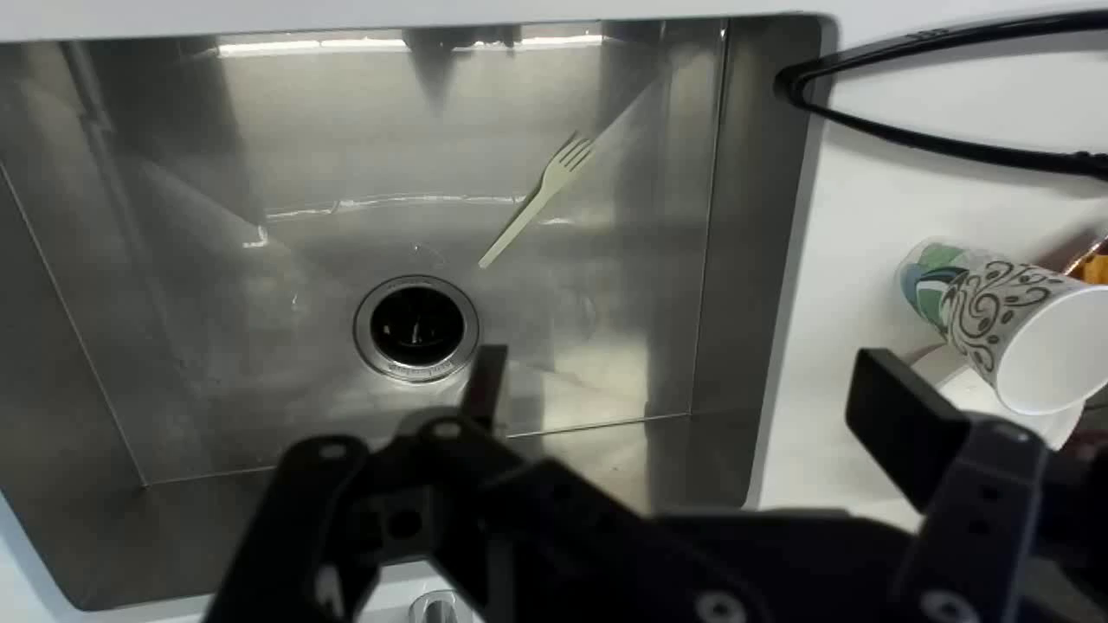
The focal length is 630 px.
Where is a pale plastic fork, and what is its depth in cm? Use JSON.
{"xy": [537, 199], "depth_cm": 56.5}
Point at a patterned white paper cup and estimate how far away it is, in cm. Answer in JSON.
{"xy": [995, 316], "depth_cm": 37.4}
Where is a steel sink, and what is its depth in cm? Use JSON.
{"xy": [606, 294], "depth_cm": 62.6}
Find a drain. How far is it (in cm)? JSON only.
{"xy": [416, 328], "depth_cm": 61.6}
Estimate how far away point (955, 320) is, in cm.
40.4
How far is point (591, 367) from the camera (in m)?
0.67
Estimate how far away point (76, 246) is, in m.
0.53
